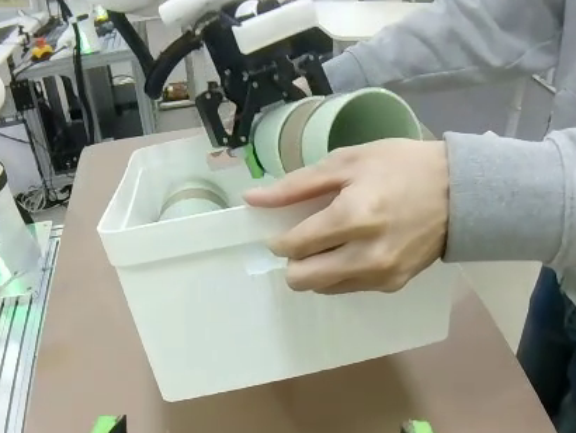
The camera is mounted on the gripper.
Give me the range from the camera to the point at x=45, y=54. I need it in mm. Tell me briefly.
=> From the viewpoint of this photo, the point at x=45, y=54 is 2204 millimeters away.
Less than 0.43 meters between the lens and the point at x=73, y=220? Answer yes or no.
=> No
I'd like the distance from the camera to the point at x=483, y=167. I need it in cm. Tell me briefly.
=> From where the picture was taken, the point at x=483, y=167 is about 29.0 centimeters away.
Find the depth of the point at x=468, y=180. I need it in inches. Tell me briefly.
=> The depth of the point at x=468, y=180 is 11.4 inches.
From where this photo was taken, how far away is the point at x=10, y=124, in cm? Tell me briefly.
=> The z-distance from the camera to the point at x=10, y=124 is 235.2 centimeters.
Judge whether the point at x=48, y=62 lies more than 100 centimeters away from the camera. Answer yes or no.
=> Yes
